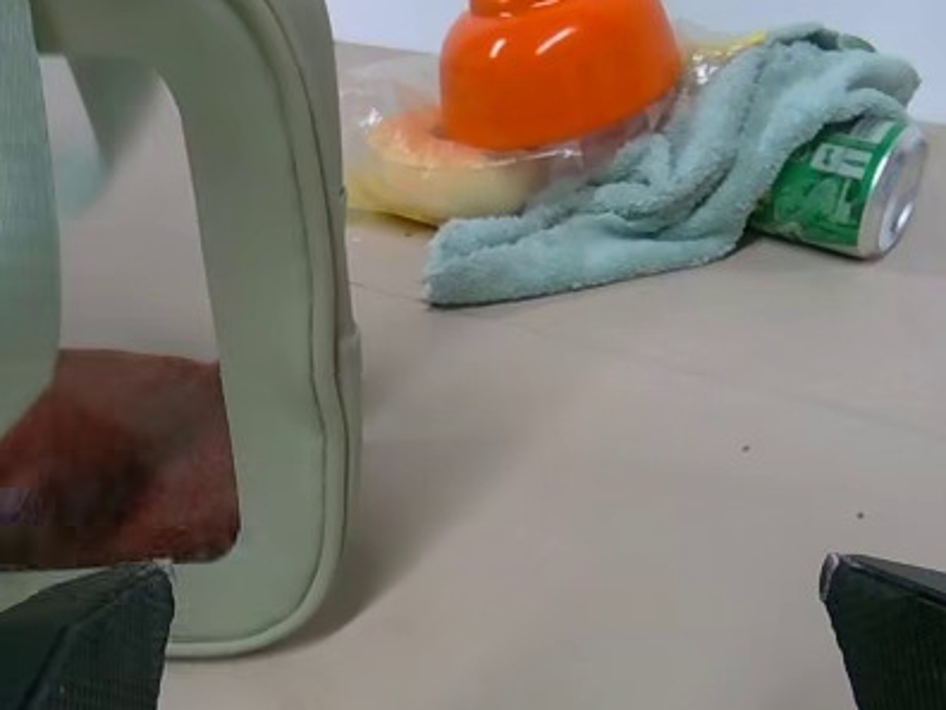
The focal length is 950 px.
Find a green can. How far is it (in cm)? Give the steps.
Position in the image: (837, 180)
Edges: (821, 250), (860, 117)
Apparent size = sqrt((860 - 821)^2 + (250 - 117)^2) = 139 px
Physical size: about 5.4 cm
Depth = focal length * physical size / apparent size = 950 * 5.4 / 139 = 36.9 cm
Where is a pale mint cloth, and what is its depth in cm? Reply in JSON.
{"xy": [708, 156], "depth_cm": 37.0}
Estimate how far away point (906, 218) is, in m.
0.41
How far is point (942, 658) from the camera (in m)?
0.08
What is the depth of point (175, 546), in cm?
20.8
